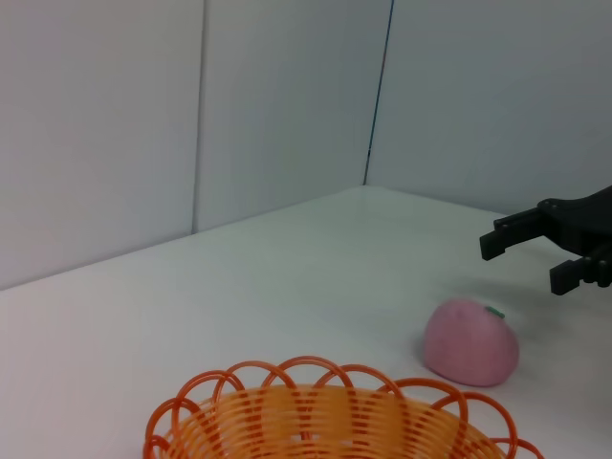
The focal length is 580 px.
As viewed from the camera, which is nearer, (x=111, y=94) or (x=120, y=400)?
(x=120, y=400)

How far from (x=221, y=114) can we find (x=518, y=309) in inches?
12.89

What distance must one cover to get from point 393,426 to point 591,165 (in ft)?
1.817

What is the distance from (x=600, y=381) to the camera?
39.8 cm

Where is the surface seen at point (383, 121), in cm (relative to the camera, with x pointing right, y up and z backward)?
(12.1, 15.9, -84.0)

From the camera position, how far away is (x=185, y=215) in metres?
0.576

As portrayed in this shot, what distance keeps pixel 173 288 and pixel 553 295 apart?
33.8 centimetres

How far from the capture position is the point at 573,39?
2.269 ft

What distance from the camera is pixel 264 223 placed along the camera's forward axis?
656 millimetres

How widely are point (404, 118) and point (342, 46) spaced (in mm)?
160

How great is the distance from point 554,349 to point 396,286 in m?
0.137

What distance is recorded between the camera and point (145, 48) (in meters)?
0.475

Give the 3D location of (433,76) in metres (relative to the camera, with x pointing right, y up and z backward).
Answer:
(0.180, 0.210, -0.788)

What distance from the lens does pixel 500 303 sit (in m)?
0.507

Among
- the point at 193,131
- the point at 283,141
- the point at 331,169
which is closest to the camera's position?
the point at 193,131

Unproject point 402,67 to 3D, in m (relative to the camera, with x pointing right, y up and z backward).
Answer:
(0.141, 0.227, -0.806)

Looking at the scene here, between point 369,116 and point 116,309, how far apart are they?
505mm

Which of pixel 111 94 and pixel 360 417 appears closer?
pixel 360 417

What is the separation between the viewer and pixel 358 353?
1.311ft

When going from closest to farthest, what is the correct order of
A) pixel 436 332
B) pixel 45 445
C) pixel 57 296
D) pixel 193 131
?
pixel 45 445, pixel 436 332, pixel 57 296, pixel 193 131

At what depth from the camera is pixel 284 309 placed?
0.454 metres

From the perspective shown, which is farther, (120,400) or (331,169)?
(331,169)

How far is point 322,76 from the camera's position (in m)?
0.695
